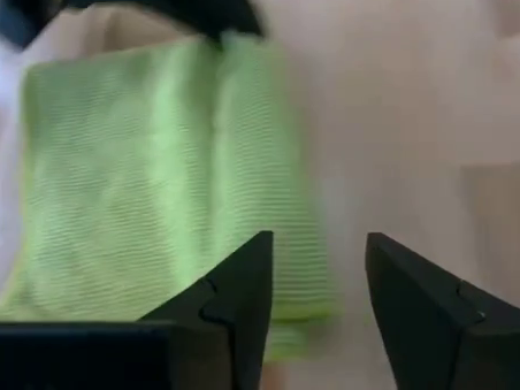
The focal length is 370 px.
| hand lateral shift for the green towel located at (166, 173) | Left: 6.5 cm |
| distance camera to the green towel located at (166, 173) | 16.1 cm |
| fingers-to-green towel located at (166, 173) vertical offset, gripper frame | Up: 0.6 cm |
